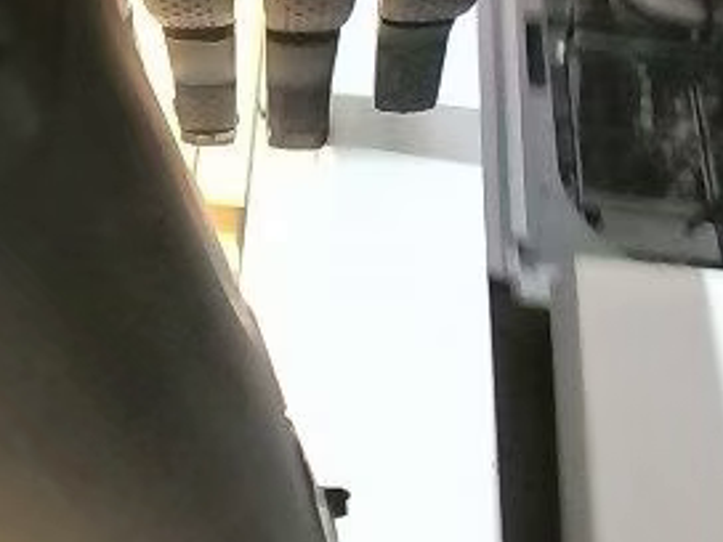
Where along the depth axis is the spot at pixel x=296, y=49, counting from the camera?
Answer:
approx. 15.6 centimetres
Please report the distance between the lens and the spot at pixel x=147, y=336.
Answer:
approx. 5.9 centimetres
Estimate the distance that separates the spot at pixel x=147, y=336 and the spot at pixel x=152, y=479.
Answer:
approx. 1.3 centimetres
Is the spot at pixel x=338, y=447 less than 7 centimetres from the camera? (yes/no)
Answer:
no
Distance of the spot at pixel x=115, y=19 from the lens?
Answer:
approx. 5.9 centimetres
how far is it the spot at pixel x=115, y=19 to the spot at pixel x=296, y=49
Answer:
approx. 10.0 centimetres
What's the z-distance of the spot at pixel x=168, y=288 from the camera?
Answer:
approx. 6.0 centimetres
